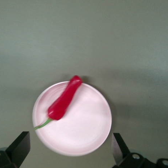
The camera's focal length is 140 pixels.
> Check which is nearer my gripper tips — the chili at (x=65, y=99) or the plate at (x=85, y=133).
That would be the chili.
